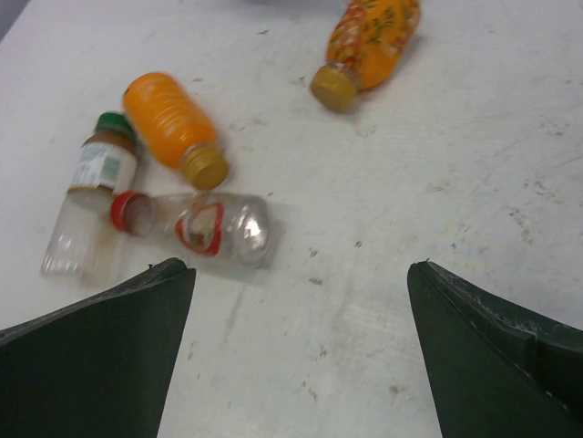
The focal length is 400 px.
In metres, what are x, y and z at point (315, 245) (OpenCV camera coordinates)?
(0.020, 0.022, 0.323)

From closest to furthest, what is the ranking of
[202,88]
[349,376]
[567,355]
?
1. [567,355]
2. [349,376]
3. [202,88]

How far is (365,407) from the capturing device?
26.4 centimetres

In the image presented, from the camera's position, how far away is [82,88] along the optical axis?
19.93 inches

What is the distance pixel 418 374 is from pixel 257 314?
0.418 feet

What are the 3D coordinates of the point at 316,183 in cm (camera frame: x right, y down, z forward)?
(2.2, -3.1, 34.7)

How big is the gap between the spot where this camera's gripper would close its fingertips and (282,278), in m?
0.174

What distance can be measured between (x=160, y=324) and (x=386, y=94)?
1.025 ft

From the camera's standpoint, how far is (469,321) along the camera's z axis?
93 mm

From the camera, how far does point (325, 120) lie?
372mm

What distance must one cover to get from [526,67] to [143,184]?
0.373 metres

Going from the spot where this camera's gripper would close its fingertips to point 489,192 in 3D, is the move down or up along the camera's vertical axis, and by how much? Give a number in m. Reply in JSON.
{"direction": "up", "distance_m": 0.038}

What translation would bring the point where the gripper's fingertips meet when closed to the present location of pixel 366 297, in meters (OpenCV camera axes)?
(0.053, 0.041, 0.144)

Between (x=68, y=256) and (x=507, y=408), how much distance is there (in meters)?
0.356

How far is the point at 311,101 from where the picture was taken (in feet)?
1.267

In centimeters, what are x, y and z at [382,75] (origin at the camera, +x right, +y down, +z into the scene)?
(8.3, -13.1, 35.6)

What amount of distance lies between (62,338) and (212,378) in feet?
0.818

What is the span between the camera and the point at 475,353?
0.294 ft

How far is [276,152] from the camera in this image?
0.374m

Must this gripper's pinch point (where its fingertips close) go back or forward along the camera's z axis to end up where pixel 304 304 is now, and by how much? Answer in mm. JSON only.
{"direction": "forward", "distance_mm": 157}

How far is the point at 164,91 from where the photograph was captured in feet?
1.197

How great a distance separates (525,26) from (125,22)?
0.486 meters

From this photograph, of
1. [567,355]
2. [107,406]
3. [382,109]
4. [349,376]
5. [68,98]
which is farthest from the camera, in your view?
[68,98]

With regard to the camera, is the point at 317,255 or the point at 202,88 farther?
the point at 202,88

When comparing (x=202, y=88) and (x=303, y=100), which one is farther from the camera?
(x=202, y=88)

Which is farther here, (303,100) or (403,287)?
(303,100)

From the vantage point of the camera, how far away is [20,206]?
0.451m
